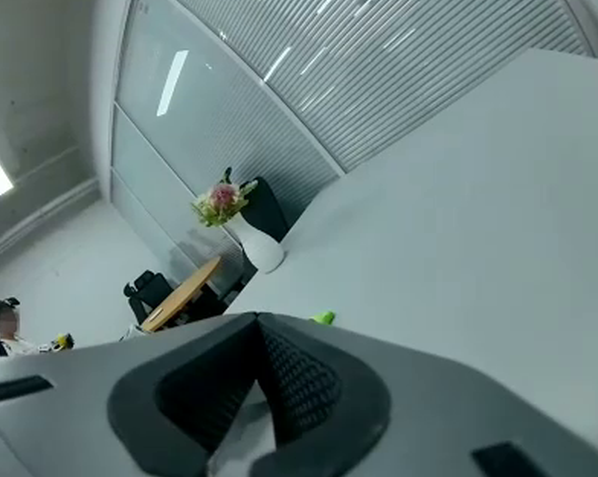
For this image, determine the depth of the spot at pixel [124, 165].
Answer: 1.981 m.
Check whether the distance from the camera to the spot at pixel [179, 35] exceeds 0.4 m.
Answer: Yes.
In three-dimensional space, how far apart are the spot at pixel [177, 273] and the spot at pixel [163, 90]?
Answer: 2.709 m.
